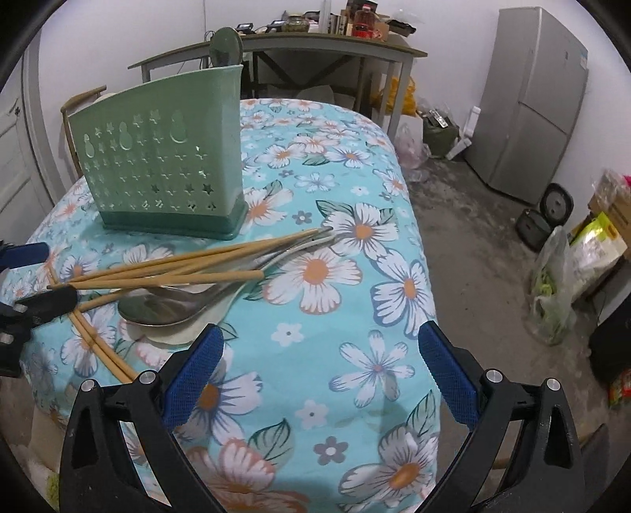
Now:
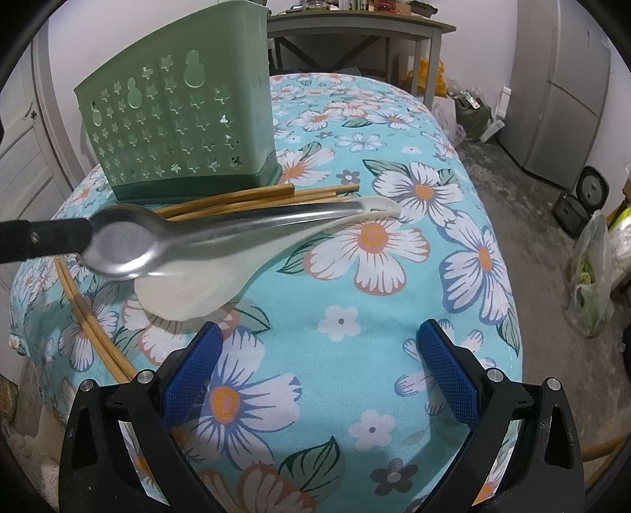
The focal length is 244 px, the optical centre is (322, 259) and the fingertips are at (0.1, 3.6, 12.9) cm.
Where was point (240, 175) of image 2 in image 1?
[214, 215]
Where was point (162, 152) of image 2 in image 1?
[148, 190]
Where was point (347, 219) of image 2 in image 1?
[297, 257]
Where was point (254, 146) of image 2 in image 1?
[226, 192]
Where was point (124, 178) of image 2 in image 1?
[112, 206]
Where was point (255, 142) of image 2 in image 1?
[227, 188]
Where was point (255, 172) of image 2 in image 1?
[226, 214]
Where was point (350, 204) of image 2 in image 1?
[300, 244]
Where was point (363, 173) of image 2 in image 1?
[315, 213]
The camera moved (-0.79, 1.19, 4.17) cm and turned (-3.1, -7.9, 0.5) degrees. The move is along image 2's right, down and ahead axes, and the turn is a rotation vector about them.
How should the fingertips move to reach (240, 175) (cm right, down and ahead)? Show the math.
Same point in image 1: (214, 215)
Lens distortion: too large to triangulate
Depth by eye ≈ 15.4 cm
Right of the camera ≈ -5.6 cm
Down from the camera ≈ -5.8 cm
From the fingertips = (right, down, depth) − fingertips = (-5.6, -5.8, 15.4) − (0.1, 3.6, 12.9) = (-5.7, -9.4, 2.5) cm
Would closing now pinch that exact spot? no
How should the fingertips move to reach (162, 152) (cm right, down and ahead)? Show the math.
Same point in image 1: (148, 190)
Lens distortion: too large to triangulate
Depth by eye ≈ 14.0 cm
Right of the camera ≈ -12.0 cm
Down from the camera ≈ -8.0 cm
From the fingertips = (right, down, depth) − fingertips = (-12.0, -8.0, 14.0) − (0.1, 3.6, 12.9) = (-12.1, -11.6, 1.1) cm
Would closing now pinch that exact spot? no
